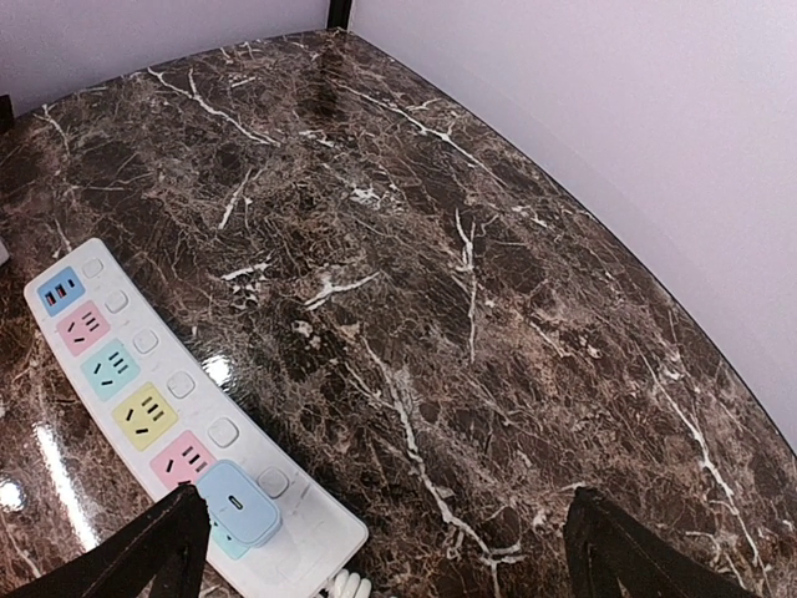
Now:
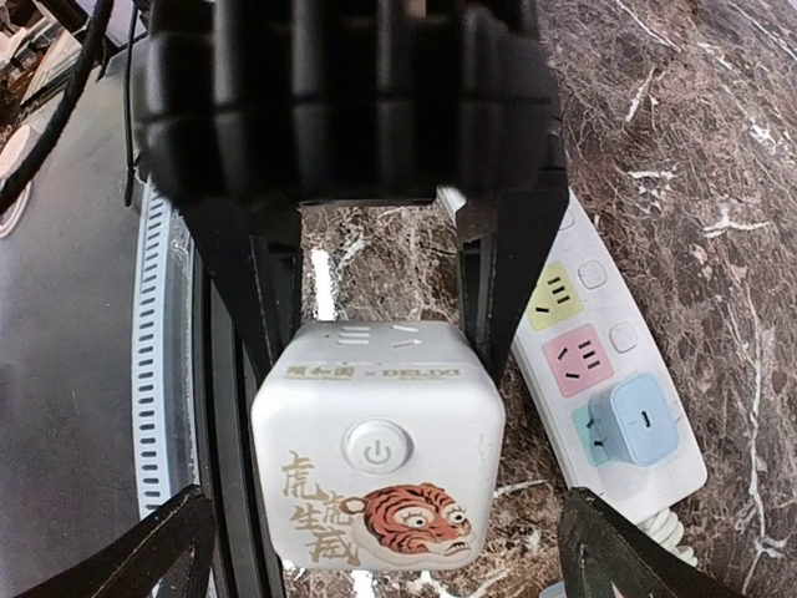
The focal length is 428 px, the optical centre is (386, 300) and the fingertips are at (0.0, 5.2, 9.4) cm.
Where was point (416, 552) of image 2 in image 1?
out of view
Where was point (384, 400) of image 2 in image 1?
out of view
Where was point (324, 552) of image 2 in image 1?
out of view
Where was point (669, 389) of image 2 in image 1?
[285, 464]
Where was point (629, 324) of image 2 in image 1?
[226, 419]
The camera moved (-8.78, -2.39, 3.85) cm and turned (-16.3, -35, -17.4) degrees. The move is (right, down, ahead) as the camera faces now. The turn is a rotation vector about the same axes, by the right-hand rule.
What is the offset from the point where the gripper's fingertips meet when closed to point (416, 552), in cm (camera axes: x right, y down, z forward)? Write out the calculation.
Same point in image 1: out of view, so can't triangulate
Depth by eye ≈ 9.5 cm
Right of the camera ≈ 0.7 cm
Down from the camera ≈ 6.4 cm
From the fingertips = (right, down, depth) - fingertips = (0.7, 6.4, 9.5) - (0.0, 5.2, 9.4) = (0.7, 1.2, 0.1) cm
Between the fingers? maybe
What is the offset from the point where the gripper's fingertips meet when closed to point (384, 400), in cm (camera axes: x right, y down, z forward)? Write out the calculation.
Same point in image 1: out of view, so can't triangulate
Depth by eye ≈ 8.7 cm
Right of the camera = (x - centre x) × depth / focal length = (384 - 386) × 8.7 / 428 = 0.0 cm
Down from the camera = (y - centre y) × depth / focal length = (400 - 300) × 8.7 / 428 = 2.0 cm
From the fingertips = (right, down, depth) - fingertips = (0.0, 2.0, 8.7) - (0.0, 5.2, 9.4) = (0.0, -3.2, -0.7) cm
Between the fingers? no
